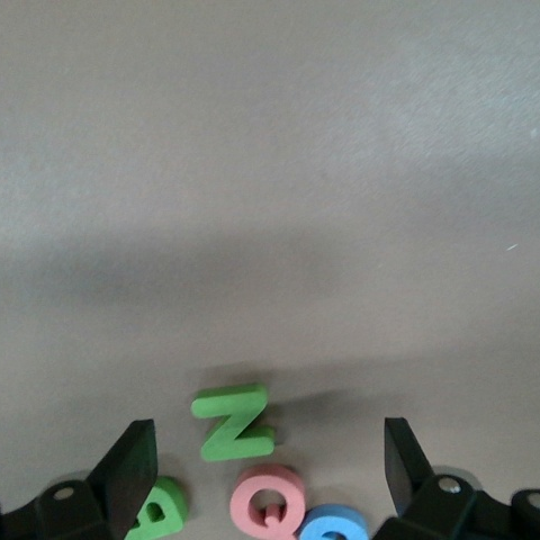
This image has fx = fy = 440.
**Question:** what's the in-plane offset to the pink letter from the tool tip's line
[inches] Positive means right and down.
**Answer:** +0.1, +2.1

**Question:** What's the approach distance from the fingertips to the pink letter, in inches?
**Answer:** 0.9

